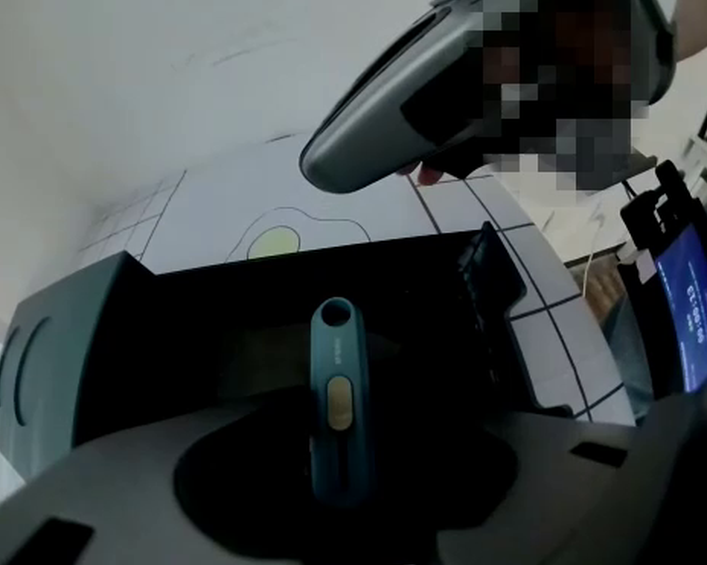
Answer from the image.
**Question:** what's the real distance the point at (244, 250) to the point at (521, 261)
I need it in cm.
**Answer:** around 21.3cm

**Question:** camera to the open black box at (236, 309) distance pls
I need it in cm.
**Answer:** around 12.8cm

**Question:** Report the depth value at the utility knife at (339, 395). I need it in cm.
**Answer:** around 9.6cm

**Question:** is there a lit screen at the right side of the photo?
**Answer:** yes, there's a lit blue screen over on the right.

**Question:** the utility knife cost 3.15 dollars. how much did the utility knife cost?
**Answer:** it cost 3.15 dollars.

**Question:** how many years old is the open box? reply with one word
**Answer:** unknown

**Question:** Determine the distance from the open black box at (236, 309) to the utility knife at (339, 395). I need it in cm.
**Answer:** around 7.9cm

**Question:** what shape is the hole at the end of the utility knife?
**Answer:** round, like a circle

